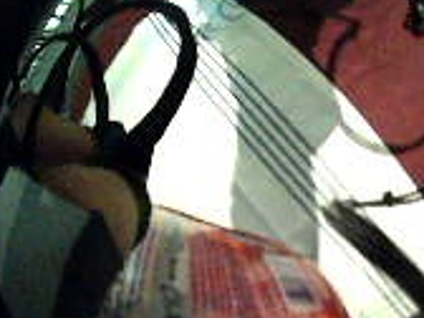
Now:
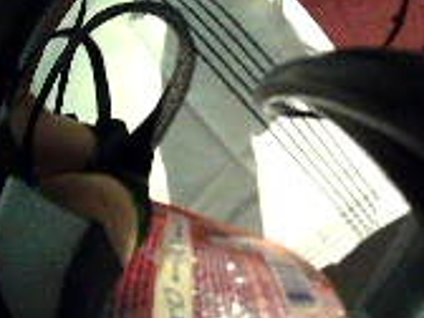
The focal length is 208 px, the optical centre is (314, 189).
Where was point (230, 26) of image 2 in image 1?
[272, 114]
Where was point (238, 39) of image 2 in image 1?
[281, 128]
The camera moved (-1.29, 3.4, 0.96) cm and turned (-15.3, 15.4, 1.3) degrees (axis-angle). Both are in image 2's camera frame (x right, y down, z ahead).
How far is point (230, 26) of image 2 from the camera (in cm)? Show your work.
Match in image 1: (272, 114)
Lens distortion: too large to triangulate
Estimated depth: about 15.1 cm
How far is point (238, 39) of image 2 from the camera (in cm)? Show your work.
Match in image 1: (281, 128)
Lens distortion: too large to triangulate
Estimated depth: about 15.9 cm
